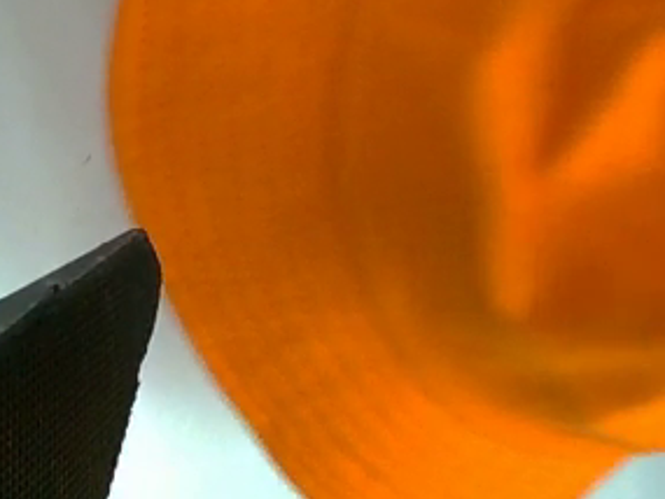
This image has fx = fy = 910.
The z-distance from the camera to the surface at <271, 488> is 36.5 centimeters.
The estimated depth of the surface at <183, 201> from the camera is 22.5 centimeters.
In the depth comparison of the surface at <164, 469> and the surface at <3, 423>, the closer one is the surface at <3, 423>.
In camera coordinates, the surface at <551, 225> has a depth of 17.3 centimeters.
